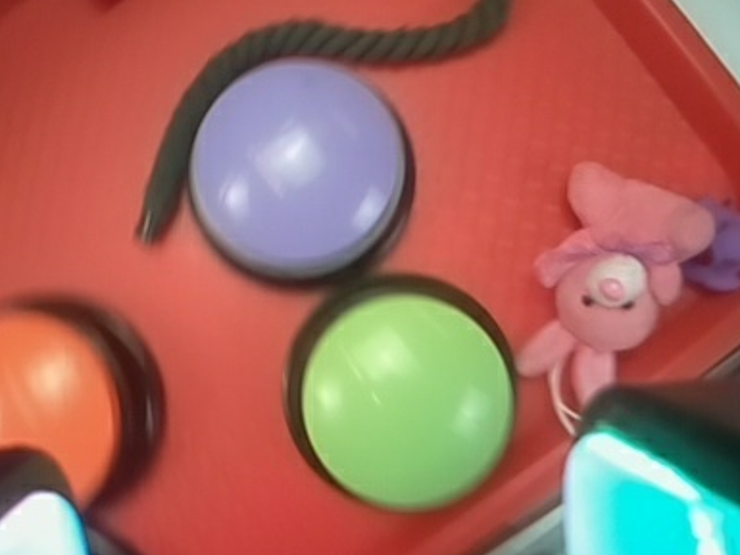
Order the green button near <408, 394> and pixel <177, 204> by distance to the camera: which is closest?
green button near <408, 394>
Camera-to-spot near <323, 41> range (centimetres)? Leave out the unit.
25
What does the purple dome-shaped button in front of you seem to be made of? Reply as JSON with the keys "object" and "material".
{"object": "purple dome-shaped button", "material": "plastic"}
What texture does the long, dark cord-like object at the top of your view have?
Twisted, rope-like ridges
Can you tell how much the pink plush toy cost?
No, the photo can't show that.
